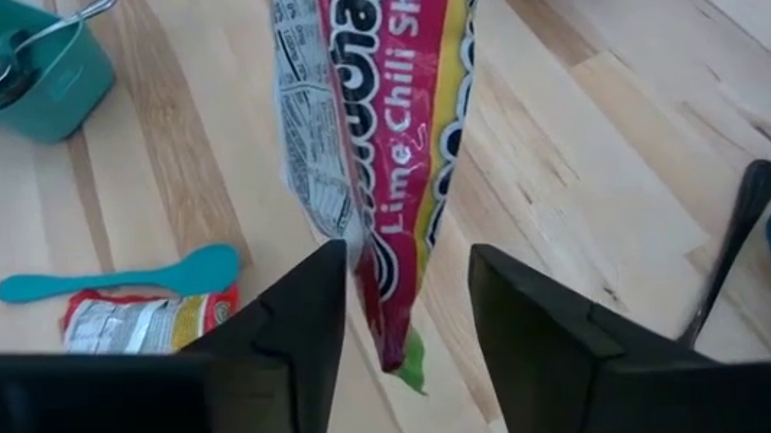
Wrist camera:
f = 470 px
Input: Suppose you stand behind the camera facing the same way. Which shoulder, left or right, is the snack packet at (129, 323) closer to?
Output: Left
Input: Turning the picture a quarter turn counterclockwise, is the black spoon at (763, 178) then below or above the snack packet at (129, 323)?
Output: Above
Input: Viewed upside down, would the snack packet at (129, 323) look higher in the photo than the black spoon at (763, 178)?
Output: Yes
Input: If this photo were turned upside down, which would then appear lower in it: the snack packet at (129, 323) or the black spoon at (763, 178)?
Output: The black spoon
